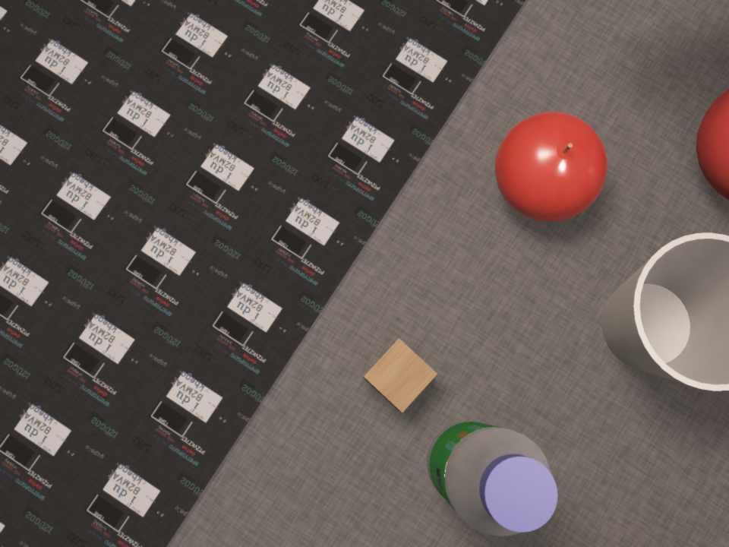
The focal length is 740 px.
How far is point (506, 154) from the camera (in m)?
0.42
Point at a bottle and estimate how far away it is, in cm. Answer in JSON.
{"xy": [492, 478], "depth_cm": 30.3}
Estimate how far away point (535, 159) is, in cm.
40.8
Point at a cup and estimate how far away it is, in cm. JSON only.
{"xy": [676, 314], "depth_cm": 44.9}
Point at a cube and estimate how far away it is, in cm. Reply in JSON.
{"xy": [399, 375], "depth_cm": 41.4}
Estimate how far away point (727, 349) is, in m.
0.41
